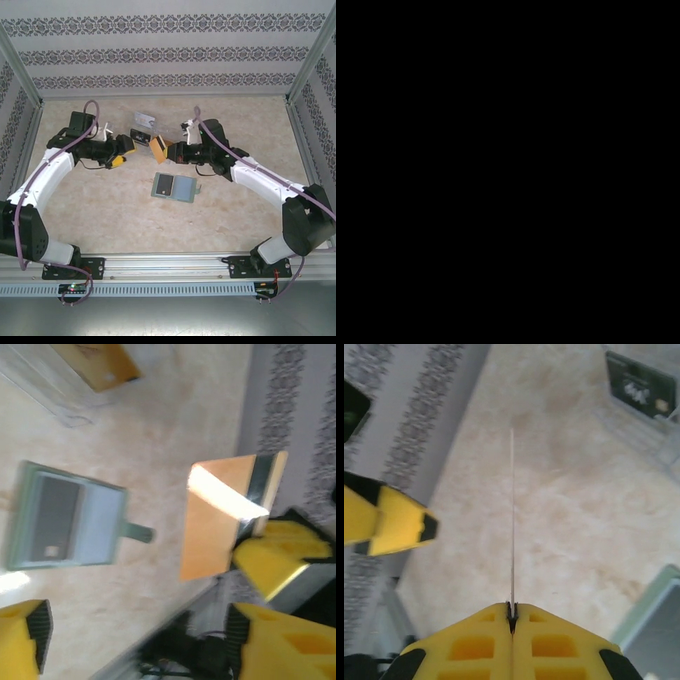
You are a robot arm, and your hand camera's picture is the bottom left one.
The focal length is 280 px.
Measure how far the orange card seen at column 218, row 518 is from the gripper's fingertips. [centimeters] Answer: 8.4
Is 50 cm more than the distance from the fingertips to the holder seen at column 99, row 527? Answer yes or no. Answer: Yes.
